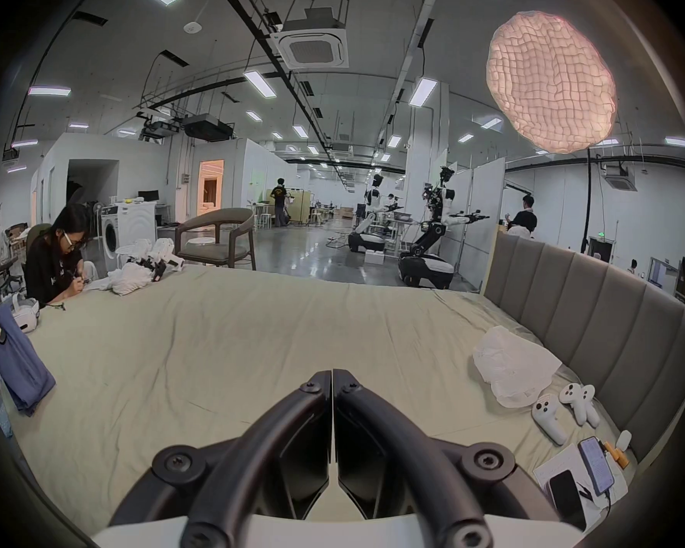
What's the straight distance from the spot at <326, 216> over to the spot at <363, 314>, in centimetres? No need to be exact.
About 703cm apart.
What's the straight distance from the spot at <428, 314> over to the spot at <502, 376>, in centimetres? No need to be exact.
About 41cm apart.
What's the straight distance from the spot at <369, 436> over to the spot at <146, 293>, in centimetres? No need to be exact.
About 96cm apart.
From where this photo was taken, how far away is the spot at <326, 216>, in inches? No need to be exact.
Maybe 291in.
